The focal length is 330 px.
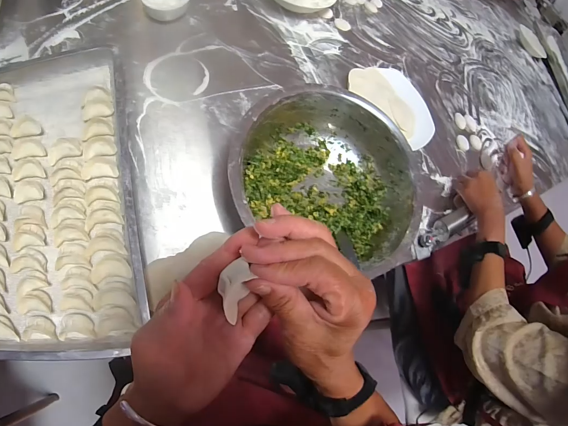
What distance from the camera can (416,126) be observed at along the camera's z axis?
0.598m

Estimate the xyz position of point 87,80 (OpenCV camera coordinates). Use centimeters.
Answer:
(-32.9, -22.5, 46.0)

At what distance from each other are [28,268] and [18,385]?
86.0 cm

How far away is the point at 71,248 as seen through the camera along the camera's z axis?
36.8 centimetres

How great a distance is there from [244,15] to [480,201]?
1.922 feet

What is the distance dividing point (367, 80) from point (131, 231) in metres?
0.496

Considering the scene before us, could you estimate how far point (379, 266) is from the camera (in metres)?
0.419

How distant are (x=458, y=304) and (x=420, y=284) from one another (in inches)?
3.84

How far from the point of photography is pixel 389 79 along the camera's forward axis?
0.614m

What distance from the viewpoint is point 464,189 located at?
552 millimetres

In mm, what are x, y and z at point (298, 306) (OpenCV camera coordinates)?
(12, 64, 224)

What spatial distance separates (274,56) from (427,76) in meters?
0.382

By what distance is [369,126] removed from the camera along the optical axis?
50.8 cm

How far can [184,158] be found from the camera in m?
0.477

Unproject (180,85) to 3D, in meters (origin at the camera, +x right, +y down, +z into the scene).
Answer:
(-0.170, -0.216, 0.513)

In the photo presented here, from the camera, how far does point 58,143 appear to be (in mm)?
402

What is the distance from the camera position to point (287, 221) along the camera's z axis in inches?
8.95
